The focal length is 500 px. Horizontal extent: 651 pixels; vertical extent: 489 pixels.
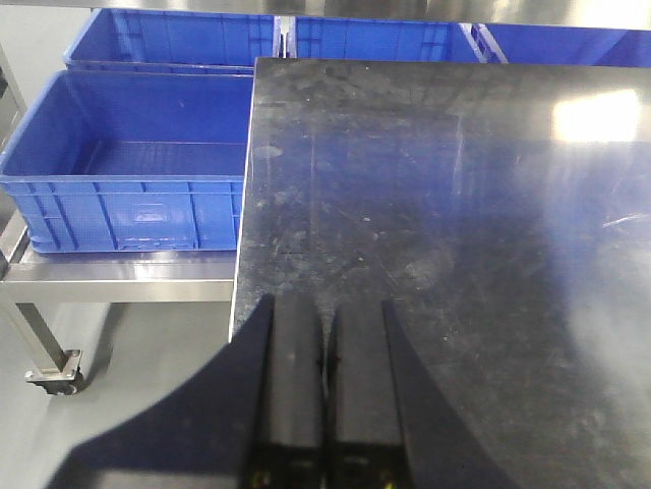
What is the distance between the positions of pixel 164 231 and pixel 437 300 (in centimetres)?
61.4

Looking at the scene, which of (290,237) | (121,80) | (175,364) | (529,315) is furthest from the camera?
(175,364)

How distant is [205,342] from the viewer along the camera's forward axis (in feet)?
4.090

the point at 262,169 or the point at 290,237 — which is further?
the point at 262,169

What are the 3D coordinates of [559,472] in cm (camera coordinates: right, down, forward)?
(12.6, 12.8, 25.9)

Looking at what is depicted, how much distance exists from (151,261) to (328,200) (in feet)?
1.807

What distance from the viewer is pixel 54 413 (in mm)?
1103

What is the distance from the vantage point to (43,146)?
0.898 meters

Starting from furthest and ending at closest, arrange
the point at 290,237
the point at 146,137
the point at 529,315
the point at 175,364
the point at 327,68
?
1. the point at 175,364
2. the point at 146,137
3. the point at 327,68
4. the point at 290,237
5. the point at 529,315

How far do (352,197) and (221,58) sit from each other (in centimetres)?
107.4

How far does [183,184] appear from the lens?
0.766m

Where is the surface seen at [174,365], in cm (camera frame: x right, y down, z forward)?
(-32.4, 34.3, 119.9)

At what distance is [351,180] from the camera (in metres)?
0.415

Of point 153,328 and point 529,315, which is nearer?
point 529,315

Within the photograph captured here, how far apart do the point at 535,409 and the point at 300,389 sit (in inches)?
9.58

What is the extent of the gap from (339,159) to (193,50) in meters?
1.049

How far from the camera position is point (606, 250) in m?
0.371

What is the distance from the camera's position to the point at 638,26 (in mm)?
545

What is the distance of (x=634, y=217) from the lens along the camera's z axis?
0.397 m

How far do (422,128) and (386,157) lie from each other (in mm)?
59

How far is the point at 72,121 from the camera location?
1024 mm

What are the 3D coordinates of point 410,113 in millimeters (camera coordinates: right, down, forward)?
(96, -103, 491)

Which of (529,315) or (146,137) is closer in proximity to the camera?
(529,315)
